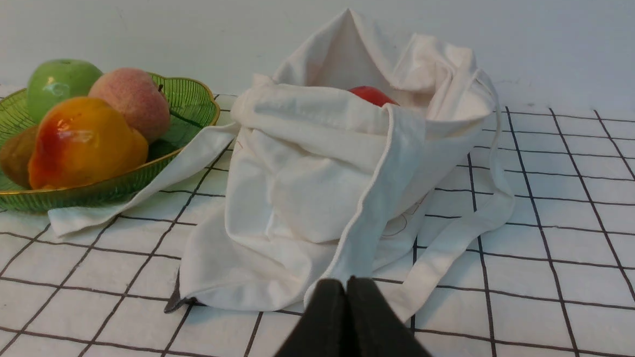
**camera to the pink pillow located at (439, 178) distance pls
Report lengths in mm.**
I can't see the pink pillow here.

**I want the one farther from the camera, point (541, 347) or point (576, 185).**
As for point (541, 347) and point (576, 185), the farther away is point (576, 185).

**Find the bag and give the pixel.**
(319, 189)

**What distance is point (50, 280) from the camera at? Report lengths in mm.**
In camera coordinates, point (50, 280) has a depth of 350 millimetres.

